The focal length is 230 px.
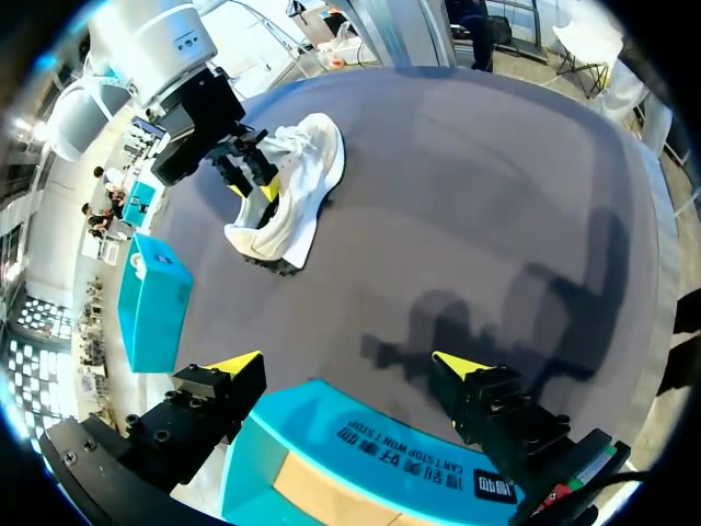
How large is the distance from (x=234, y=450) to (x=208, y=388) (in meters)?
0.216

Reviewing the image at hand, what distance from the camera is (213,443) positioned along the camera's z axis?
0.158 ft

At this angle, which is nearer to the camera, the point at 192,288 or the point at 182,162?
the point at 182,162

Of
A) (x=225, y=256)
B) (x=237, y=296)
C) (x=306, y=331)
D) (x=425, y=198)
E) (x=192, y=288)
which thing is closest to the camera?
(x=425, y=198)

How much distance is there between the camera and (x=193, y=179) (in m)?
0.651

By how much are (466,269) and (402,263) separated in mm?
80

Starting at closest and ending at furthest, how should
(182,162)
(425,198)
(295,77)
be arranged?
1. (182,162)
2. (425,198)
3. (295,77)

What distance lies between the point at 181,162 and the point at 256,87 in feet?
10.259

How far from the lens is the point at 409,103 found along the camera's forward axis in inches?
13.36

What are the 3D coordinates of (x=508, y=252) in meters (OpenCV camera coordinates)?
(0.194, -0.019, 0.232)

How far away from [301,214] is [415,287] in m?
0.185

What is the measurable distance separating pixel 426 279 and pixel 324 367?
17.8 cm

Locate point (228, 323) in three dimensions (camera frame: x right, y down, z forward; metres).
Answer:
(-0.232, 0.107, 0.396)

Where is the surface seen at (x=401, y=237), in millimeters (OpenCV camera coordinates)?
(69, -40, 294)

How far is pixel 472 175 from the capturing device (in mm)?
269

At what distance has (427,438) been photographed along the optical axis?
20.9 cm

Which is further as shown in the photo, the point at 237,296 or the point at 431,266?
the point at 237,296

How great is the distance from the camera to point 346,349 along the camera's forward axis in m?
0.290

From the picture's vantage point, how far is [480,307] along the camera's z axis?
0.234 meters

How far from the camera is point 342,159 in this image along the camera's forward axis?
1.129ft

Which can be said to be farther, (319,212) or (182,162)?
(319,212)

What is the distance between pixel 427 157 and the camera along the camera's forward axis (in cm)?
30.3

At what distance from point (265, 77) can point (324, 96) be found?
284.7cm
